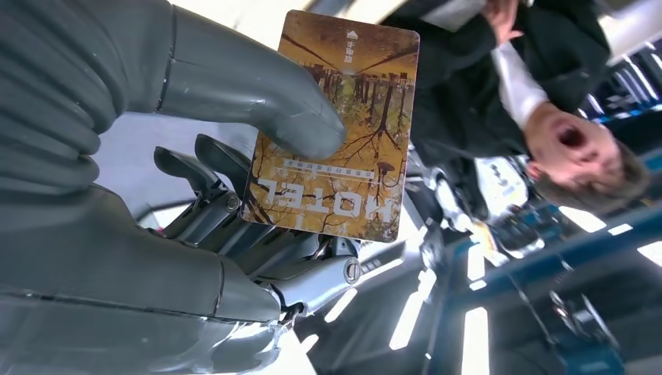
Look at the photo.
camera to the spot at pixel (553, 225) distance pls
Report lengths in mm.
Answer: It's 3131 millimeters away.
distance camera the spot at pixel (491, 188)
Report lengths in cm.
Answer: 183.5 centimeters from the camera.
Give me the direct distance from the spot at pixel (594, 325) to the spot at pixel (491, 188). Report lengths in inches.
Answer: Best guess: 33.8 inches.
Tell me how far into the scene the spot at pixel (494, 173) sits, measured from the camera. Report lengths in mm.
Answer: That's 1860 millimeters.
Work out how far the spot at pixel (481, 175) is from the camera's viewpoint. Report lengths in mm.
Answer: The camera is 1836 millimeters from the spot at pixel (481, 175).
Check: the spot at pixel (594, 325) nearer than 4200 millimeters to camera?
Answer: Yes.
